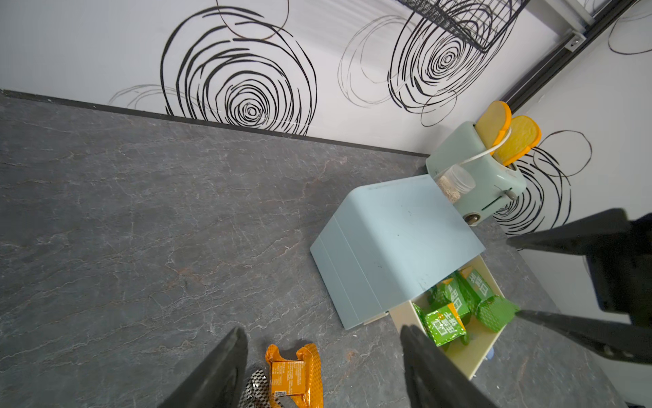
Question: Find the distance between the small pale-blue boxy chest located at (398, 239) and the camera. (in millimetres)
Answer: 258 millimetres.

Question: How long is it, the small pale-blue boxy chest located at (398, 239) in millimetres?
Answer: 221 millimetres or so.

